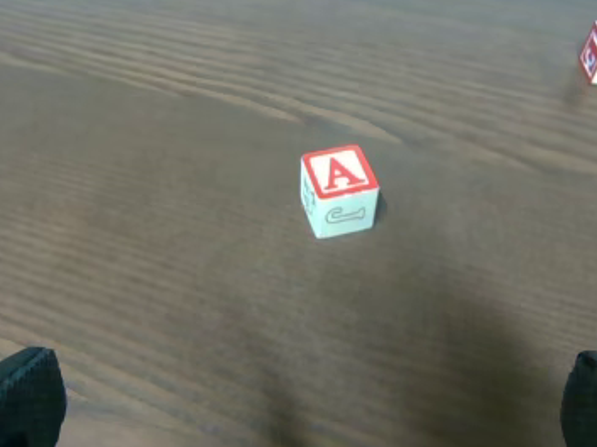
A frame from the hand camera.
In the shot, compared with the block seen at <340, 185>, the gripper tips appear lower.
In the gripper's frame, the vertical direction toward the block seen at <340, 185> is down.
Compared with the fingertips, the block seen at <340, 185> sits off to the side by 0.015 meters to the right.
